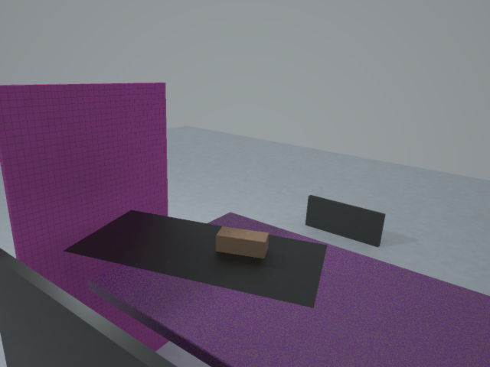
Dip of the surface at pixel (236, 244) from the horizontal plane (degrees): 90 deg
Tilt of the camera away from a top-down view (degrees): 72 deg
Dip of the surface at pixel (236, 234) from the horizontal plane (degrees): 2 deg
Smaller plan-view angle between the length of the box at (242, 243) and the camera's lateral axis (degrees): 13 deg
